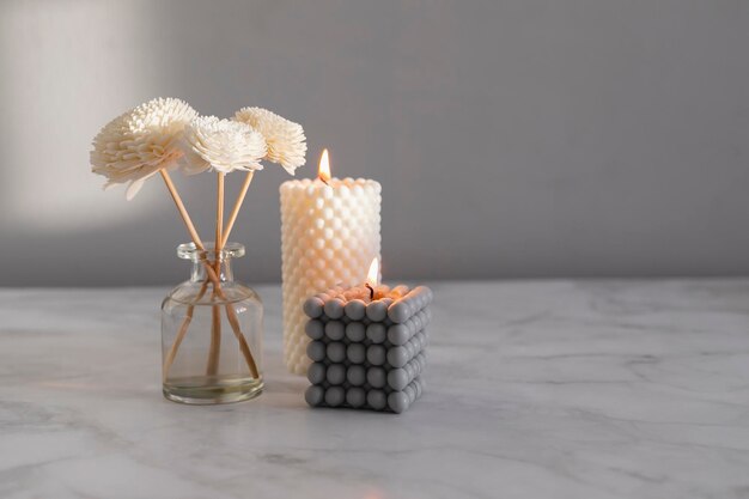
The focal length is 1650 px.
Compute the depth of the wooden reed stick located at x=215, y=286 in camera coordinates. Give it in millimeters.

944 mm.

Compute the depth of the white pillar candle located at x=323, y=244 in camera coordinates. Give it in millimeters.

968 mm.

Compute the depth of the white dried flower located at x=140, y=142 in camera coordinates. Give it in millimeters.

893 mm.

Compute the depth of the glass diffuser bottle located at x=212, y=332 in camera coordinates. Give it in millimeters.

938 mm.

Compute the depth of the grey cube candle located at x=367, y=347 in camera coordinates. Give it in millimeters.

906 mm.

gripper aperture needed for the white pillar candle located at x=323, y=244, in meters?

0.058 m.

